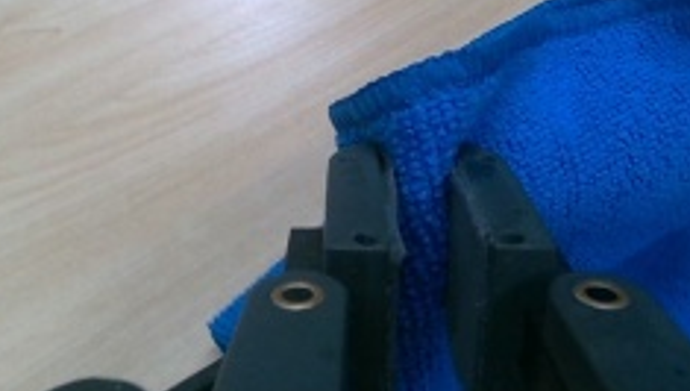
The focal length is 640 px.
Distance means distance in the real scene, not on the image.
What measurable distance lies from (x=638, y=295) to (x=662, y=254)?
135 mm

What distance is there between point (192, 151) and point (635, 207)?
147 millimetres

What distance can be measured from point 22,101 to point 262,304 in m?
0.198

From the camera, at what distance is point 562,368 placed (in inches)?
2.57

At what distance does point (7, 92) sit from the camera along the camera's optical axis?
0.755 feet

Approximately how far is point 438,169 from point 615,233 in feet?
0.132

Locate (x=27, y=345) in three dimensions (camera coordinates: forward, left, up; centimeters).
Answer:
(17.6, 8.7, -4.1)

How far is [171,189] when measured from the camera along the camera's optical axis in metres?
0.206

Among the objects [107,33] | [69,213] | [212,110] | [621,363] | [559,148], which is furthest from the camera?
[107,33]

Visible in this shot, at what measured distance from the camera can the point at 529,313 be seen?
0.075 metres

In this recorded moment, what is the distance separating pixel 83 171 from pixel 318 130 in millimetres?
79

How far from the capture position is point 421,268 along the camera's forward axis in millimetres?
94

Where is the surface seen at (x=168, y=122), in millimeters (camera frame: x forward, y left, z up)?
(223, 62, 26)

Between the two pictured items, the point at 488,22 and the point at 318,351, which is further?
the point at 488,22

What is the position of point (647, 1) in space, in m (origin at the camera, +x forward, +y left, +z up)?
(0.115, -0.056, 0.036)

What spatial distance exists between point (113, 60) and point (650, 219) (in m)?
0.199

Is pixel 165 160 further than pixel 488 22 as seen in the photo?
No

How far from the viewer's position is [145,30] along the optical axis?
0.821 ft

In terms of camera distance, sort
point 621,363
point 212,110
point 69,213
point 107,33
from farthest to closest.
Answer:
point 107,33, point 212,110, point 69,213, point 621,363

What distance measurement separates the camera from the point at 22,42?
24.6 centimetres

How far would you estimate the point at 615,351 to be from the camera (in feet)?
0.200

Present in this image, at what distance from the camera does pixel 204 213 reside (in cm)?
20.1

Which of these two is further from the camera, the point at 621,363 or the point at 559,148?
the point at 559,148
